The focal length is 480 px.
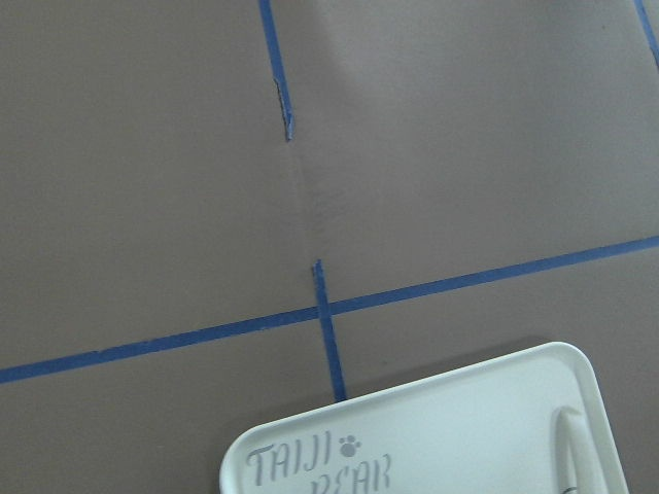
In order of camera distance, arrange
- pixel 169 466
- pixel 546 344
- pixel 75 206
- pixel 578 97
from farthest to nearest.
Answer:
pixel 578 97
pixel 546 344
pixel 75 206
pixel 169 466

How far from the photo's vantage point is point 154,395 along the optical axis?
346mm

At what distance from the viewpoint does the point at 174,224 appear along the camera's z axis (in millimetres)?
372

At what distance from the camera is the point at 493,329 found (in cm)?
40.5

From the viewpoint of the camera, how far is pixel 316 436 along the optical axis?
0.36 meters

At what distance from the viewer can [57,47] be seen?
0.38 metres

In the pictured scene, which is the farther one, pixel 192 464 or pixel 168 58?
pixel 168 58

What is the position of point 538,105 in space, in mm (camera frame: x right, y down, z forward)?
(198, -137, 455)

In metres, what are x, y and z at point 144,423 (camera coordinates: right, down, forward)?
(-0.132, 0.124, 0.342)

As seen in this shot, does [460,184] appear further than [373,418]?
Yes

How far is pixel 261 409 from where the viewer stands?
14.09 inches

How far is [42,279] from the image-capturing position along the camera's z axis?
0.35 meters

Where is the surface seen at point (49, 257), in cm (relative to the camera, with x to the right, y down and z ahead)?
(-20.5, 0.6, 35.1)

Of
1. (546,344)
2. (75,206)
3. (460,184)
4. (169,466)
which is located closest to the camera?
(169,466)

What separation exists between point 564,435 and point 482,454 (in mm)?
75

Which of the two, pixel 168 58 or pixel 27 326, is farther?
pixel 168 58

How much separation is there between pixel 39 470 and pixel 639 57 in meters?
0.65

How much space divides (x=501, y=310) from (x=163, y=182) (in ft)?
0.98

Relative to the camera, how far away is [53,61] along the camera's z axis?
379 millimetres

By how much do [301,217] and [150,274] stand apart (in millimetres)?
124

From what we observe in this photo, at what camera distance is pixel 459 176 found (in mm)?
426

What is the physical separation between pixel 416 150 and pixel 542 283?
161 mm

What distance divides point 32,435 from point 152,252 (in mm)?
149
